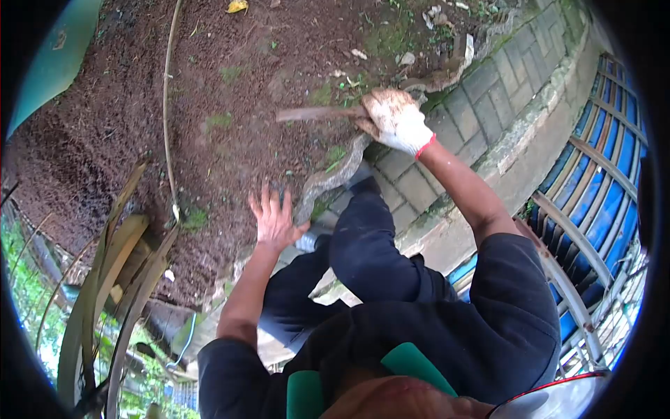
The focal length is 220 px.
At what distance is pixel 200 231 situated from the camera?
564 millimetres

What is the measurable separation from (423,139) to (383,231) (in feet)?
0.62

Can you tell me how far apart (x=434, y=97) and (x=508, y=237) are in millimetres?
583

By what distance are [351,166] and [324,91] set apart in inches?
6.70

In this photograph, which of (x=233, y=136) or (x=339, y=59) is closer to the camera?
(x=339, y=59)

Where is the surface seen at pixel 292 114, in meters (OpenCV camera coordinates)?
(-0.065, -0.168, 0.366)

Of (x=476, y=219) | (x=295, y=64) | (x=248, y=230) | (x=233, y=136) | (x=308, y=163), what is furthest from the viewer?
(x=248, y=230)

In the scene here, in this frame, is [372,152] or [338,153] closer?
[338,153]

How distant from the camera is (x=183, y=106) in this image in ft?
1.19

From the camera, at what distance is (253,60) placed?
0.34 meters

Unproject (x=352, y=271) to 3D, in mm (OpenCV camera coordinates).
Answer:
(36, 95, 298)

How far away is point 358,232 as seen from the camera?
31.7 centimetres

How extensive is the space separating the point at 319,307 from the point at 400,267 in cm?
30.3

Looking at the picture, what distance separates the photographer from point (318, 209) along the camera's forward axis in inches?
30.31

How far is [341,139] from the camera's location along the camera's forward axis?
0.46 m

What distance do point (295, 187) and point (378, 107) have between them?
10.92 inches

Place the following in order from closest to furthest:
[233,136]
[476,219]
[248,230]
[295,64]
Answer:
[476,219] < [295,64] < [233,136] < [248,230]

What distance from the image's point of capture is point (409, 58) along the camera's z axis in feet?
1.22

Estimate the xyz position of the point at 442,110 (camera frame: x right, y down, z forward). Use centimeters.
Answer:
(38.1, -31.6, 58.6)

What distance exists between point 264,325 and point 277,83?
1.701ft

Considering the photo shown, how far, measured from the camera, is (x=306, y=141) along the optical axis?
1.528ft

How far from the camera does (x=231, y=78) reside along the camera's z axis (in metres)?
0.35

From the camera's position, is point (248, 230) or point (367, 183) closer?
point (248, 230)
